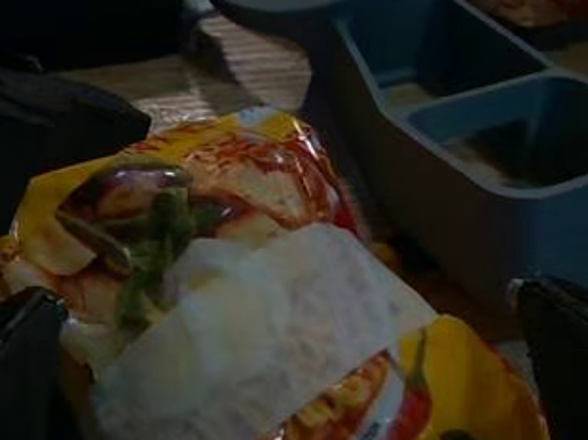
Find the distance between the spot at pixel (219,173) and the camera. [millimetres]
134 millimetres
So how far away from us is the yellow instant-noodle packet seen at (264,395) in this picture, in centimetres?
11.6 centimetres
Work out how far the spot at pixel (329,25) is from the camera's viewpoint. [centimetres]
19.4 centimetres
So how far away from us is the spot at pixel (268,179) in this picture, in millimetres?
135 millimetres
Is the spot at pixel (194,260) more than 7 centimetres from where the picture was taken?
Yep
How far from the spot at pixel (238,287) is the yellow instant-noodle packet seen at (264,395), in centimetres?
1.7 centimetres
